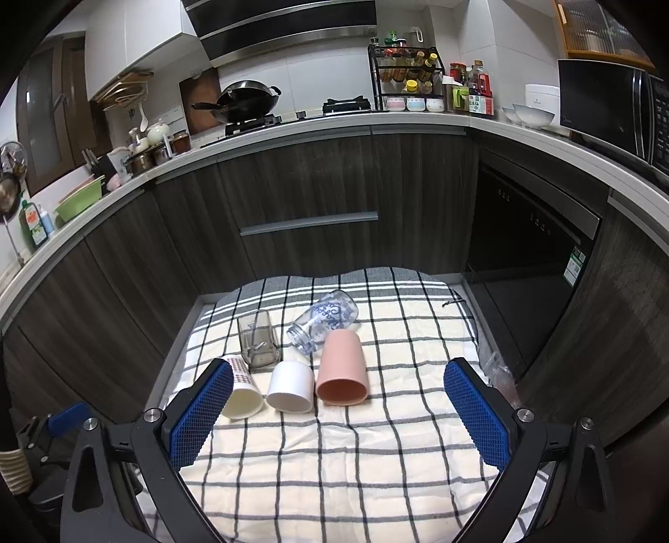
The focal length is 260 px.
As the image shows it, is the plaid cloth near (393, 466) left or right of the white cup near (291, 383)? right
Is the pink cup near (345, 368) over 200mm wide? no
Assuming the white cup near (291, 383) stays put, should the plaid cloth near (393, 466) be carried down or up in the picture to reach it? up
The location of the pink cup near (345, 368): how do I move the white cup near (291, 383) there, using the camera's left/right, up/down and forward/back? Give it in millimetres. Count left and down and forward as positive. (-74, -23, 3)
